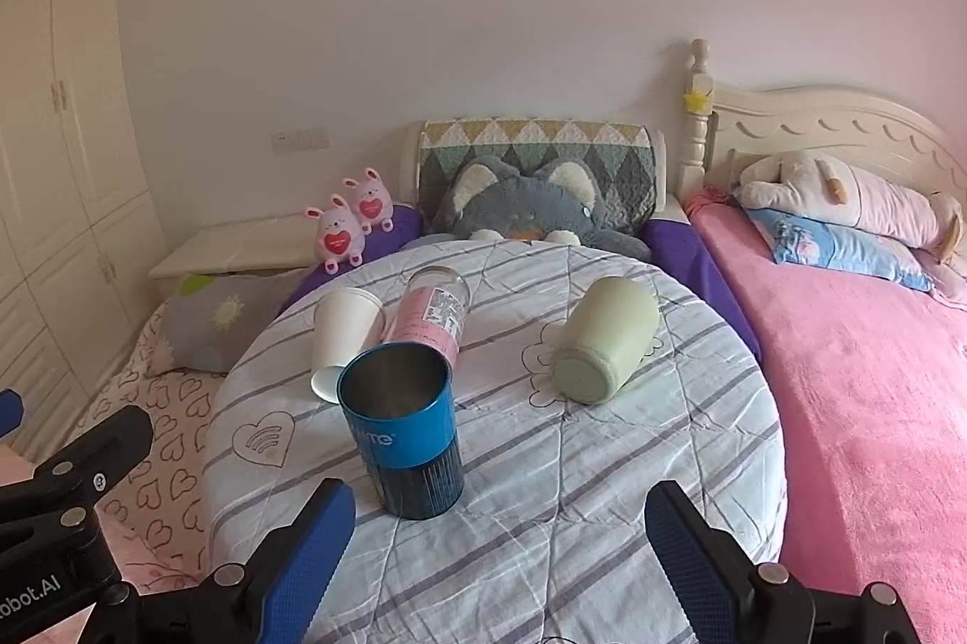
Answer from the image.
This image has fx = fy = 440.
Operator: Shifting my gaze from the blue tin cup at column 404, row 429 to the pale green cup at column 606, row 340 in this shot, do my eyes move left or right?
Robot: right
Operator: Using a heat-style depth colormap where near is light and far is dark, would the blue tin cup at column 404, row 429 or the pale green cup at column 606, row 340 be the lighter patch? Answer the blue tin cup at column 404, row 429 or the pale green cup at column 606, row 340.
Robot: the blue tin cup
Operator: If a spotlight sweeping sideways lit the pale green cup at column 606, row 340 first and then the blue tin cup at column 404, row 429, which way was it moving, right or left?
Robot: left
